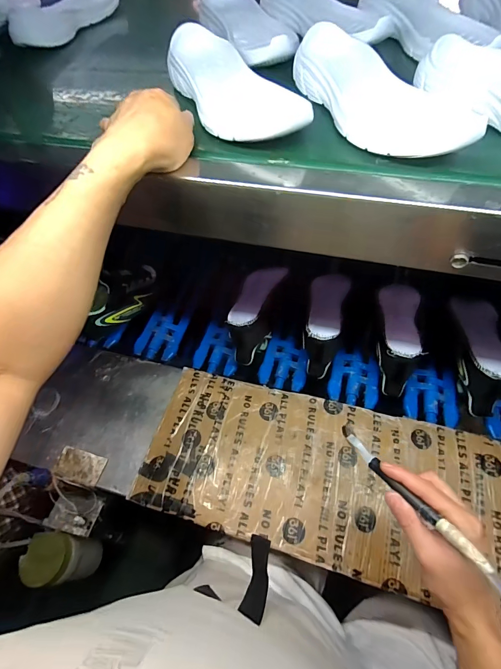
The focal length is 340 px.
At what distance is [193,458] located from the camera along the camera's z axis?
566mm

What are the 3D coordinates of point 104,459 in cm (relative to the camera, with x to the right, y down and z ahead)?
(-25.1, 21.4, 58.0)

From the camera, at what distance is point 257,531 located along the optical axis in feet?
1.644

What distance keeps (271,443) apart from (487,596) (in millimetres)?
321

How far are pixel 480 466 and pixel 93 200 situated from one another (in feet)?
2.085

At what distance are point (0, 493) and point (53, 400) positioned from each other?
0.223 meters

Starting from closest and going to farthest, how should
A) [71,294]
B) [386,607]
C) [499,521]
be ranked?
[71,294] → [499,521] → [386,607]

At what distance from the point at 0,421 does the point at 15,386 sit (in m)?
0.028

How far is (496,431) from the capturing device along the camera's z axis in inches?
23.39

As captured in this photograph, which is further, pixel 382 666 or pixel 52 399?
pixel 52 399

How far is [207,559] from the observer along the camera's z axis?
1.749ft

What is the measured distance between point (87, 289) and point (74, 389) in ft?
1.318

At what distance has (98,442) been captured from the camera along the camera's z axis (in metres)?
0.599

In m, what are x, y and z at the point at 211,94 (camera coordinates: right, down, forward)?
(-0.048, -0.297, 0.418)

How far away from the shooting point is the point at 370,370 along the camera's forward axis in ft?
2.196

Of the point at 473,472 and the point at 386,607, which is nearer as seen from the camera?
the point at 473,472

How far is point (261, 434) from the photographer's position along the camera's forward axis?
1.885 ft

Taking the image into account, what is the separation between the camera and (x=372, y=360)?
67.6 cm

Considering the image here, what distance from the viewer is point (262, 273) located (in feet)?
2.454

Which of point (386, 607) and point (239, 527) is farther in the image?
point (386, 607)

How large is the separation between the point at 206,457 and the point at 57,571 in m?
0.299

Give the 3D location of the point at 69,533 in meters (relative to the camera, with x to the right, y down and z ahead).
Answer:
(-0.307, 0.336, 0.572)

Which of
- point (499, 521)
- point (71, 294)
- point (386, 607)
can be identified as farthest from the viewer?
point (386, 607)
